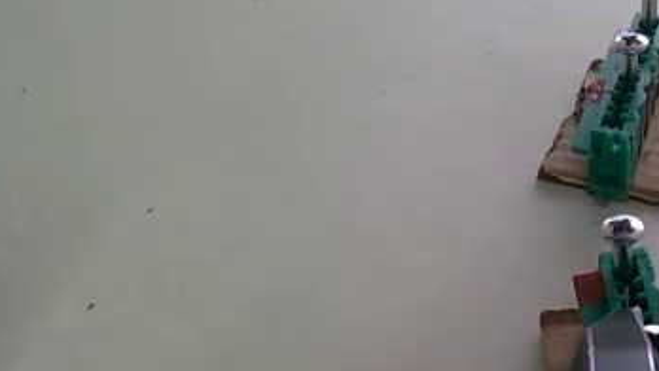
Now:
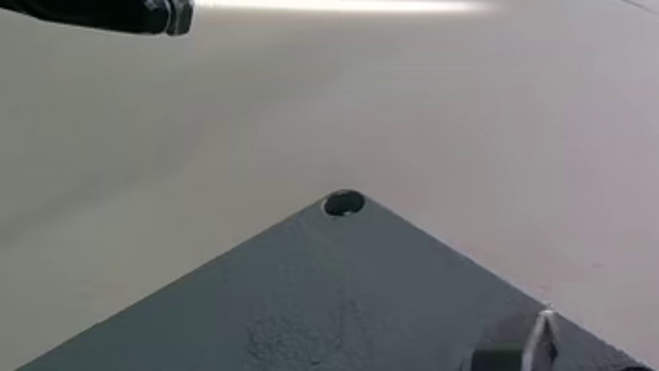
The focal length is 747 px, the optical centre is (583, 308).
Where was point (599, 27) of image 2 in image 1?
out of view
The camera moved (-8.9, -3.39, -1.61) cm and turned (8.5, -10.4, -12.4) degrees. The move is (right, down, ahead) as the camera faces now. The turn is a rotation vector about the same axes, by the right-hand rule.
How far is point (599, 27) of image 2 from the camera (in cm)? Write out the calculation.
Same point in image 1: out of view, so can't triangulate
Depth: about 32.3 cm
